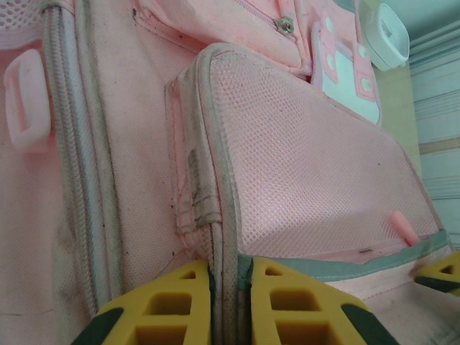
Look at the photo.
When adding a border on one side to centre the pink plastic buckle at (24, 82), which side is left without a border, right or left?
right
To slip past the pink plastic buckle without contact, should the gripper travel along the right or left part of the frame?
right
